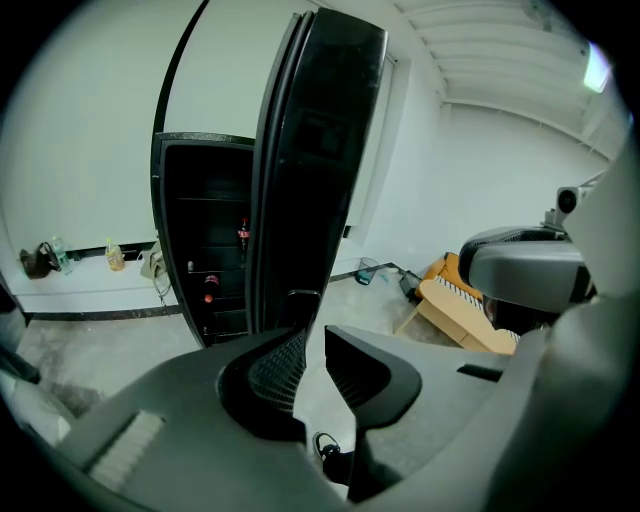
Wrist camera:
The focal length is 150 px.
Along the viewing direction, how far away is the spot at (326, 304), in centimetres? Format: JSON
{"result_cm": 132.9}
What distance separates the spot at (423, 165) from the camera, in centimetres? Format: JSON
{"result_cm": 150.7}
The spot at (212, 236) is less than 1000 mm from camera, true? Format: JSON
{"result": true}
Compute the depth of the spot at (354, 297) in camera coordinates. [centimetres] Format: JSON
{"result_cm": 149.8}
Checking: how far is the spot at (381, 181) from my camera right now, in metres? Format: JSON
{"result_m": 1.324}
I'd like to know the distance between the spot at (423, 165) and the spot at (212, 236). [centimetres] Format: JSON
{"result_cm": 225.3}
